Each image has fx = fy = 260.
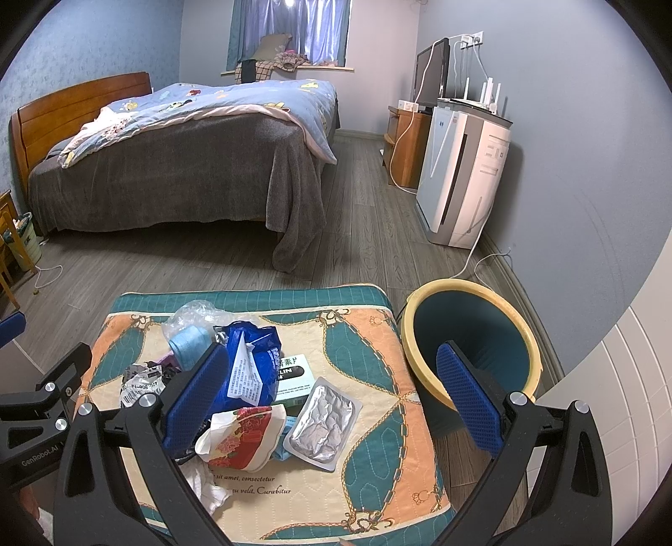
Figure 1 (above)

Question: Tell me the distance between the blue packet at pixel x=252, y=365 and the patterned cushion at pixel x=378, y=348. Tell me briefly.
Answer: Just about 17.7 cm.

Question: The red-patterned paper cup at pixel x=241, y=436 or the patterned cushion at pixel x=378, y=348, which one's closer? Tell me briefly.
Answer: The closer one is the red-patterned paper cup.

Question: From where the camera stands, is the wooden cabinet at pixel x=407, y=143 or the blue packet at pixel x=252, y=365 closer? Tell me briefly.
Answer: the blue packet

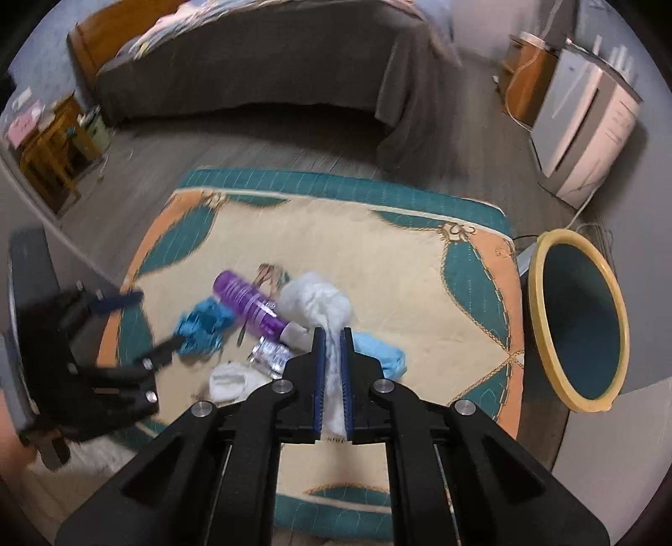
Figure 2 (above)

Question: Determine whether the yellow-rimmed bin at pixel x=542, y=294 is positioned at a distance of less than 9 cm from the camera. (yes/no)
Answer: no

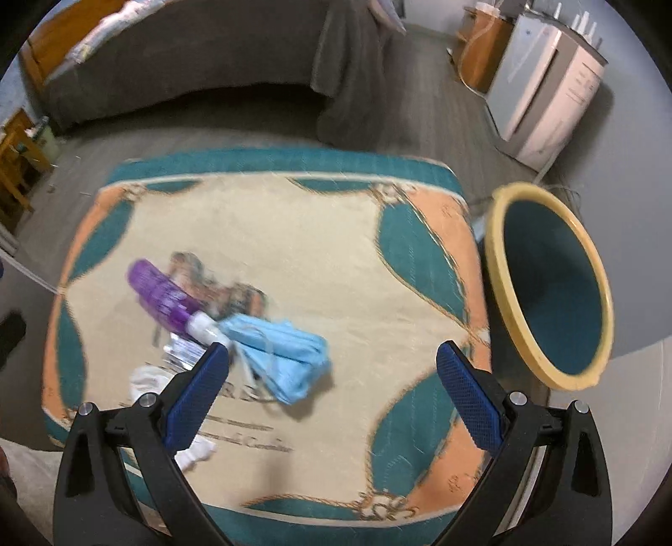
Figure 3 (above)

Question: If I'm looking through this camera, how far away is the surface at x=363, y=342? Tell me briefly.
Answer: Roughly 19.9 cm.

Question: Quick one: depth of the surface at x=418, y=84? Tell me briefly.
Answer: 88.7 cm from the camera.

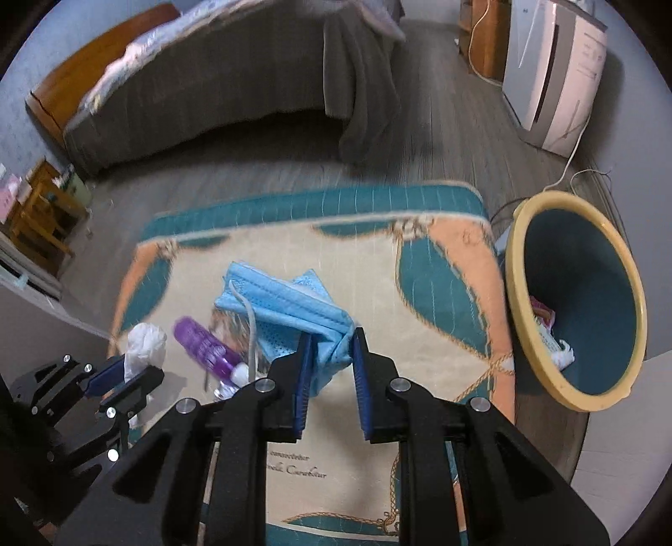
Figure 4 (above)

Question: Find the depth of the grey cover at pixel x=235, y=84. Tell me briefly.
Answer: Close to 53.8 cm.

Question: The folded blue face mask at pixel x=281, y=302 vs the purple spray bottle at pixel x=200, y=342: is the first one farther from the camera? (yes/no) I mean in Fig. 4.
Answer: no

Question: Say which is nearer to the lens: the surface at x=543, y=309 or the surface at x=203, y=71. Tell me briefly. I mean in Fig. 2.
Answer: The surface at x=543, y=309 is the nearer one.

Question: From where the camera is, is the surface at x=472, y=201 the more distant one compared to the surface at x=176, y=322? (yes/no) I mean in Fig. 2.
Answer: yes

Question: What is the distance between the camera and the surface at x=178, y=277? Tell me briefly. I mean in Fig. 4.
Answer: Roughly 29.9 cm from the viewpoint.

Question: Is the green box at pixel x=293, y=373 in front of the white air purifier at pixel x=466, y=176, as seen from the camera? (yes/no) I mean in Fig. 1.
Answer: yes

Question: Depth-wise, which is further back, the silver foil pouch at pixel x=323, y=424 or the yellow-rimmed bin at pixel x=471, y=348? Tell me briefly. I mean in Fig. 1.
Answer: It's the yellow-rimmed bin.

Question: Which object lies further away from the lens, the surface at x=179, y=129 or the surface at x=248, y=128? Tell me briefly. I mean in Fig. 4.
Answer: The surface at x=248, y=128 is more distant.

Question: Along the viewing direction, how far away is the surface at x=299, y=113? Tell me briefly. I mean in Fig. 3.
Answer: I'd say 69.7 cm.

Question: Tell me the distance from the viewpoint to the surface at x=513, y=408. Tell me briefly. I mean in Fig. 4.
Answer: 16.8 cm, roughly.

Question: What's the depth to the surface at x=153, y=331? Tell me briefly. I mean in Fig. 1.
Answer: Around 33.8 cm.

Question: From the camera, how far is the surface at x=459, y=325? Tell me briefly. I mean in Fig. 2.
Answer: Its depth is about 23.8 cm.

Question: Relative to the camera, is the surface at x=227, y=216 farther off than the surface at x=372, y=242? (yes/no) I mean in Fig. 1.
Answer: no

